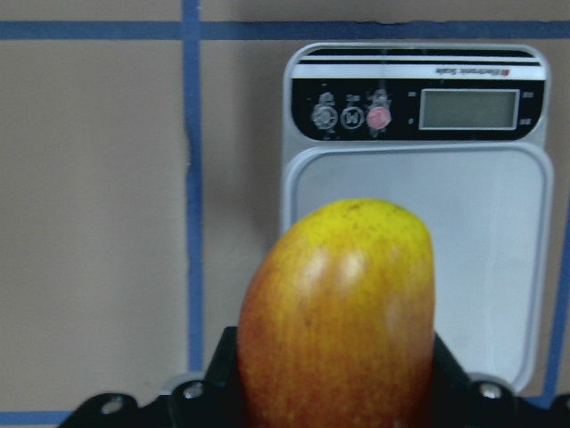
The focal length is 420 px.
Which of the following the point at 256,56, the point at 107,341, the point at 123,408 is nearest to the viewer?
the point at 123,408

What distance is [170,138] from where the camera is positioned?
0.25 m

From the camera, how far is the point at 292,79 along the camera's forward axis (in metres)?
0.23

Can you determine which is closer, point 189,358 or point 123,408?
point 123,408

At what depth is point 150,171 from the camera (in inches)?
9.84

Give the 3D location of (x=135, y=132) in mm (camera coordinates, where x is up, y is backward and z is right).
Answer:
(47, -245, -92)

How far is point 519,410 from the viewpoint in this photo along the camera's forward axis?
99mm

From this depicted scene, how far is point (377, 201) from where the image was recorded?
141 millimetres

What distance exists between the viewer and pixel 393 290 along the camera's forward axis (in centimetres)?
11.8

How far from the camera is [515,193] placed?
234 millimetres

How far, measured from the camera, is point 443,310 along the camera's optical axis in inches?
9.66

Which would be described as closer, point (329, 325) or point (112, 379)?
point (329, 325)

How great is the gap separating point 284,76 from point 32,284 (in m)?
0.20

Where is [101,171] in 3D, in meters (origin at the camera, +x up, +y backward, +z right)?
(0.024, -0.247, -0.114)

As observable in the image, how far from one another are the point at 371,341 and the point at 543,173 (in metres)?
0.17

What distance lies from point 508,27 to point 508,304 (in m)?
0.17

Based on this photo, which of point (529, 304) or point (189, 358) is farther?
point (189, 358)

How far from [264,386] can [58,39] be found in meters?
0.22

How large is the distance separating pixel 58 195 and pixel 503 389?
0.25m

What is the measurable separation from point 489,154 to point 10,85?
10.69 inches

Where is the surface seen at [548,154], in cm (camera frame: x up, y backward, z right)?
(3.7, -26.5, 16.3)

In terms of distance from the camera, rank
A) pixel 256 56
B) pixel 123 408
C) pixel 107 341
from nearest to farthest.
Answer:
pixel 123 408, pixel 256 56, pixel 107 341

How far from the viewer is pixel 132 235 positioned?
0.843 ft
